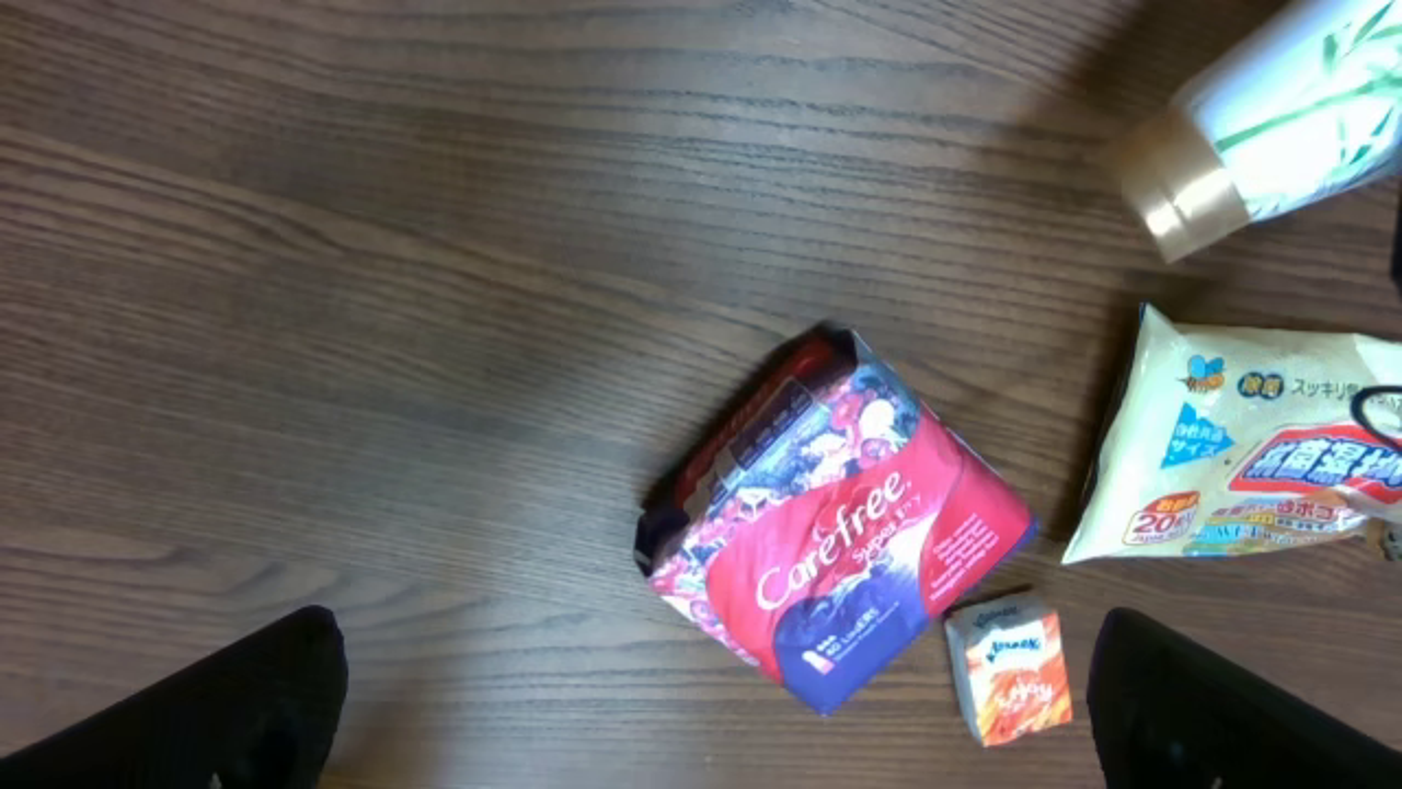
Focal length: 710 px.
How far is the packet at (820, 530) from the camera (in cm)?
28.8
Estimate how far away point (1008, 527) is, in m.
0.29
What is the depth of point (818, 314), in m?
0.31
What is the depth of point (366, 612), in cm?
33.5
